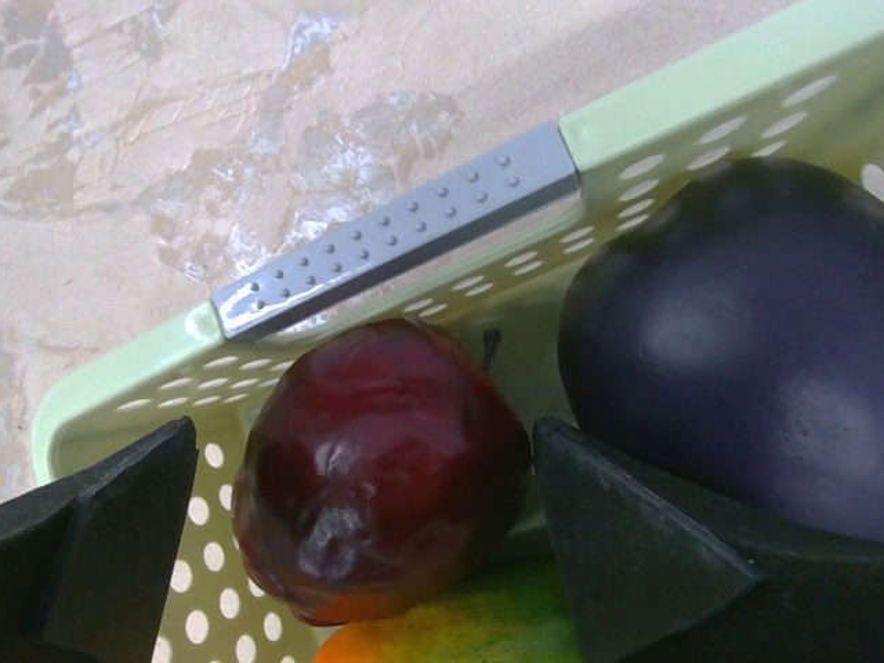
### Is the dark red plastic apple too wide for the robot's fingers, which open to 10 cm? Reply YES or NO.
NO.

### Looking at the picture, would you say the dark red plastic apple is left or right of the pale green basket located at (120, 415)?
right

